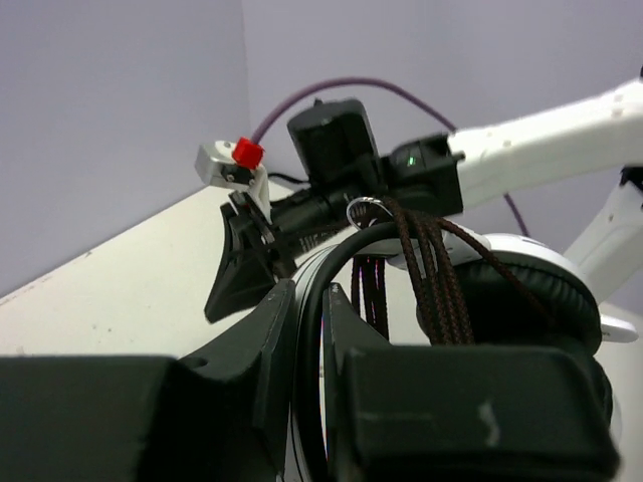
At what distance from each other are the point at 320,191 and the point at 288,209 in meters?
0.04

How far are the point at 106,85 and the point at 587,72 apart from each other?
789 millimetres

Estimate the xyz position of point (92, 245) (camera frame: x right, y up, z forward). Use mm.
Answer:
(-468, 1, 786)

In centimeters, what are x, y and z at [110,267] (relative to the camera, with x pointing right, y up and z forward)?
(-41.1, -4.1, 74.7)

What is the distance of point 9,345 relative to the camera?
1.970ft

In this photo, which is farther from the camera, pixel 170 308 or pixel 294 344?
pixel 170 308

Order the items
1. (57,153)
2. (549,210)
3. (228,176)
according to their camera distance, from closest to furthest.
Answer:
(228,176) < (57,153) < (549,210)

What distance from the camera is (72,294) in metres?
0.69

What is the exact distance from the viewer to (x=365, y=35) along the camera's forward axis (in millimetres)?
743

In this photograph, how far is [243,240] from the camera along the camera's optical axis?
34.6cm

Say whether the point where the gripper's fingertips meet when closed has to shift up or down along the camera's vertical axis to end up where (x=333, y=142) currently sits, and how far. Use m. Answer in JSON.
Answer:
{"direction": "up", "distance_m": 0.105}

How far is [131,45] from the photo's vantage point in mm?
686

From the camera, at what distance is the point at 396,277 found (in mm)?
780

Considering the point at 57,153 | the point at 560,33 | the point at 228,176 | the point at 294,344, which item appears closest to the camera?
the point at 294,344

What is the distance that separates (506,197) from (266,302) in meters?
0.75

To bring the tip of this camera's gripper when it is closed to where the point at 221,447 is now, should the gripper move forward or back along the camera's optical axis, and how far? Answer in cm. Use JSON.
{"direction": "back", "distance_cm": 9.4}

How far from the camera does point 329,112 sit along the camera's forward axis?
0.34 meters

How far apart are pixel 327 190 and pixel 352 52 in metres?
0.53

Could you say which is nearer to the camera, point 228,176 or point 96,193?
point 228,176

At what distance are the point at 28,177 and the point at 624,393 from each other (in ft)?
3.36

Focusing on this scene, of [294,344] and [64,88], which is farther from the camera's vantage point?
[64,88]

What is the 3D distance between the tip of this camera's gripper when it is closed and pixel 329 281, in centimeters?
1.3

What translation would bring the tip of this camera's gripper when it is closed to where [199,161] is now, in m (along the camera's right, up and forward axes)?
(-0.094, 0.084, 0.162)

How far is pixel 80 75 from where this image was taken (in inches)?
25.15

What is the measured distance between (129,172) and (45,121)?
18.1cm

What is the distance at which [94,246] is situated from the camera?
79.0 centimetres

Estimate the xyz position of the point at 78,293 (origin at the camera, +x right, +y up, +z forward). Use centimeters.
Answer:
(-43.6, -8.5, 69.1)
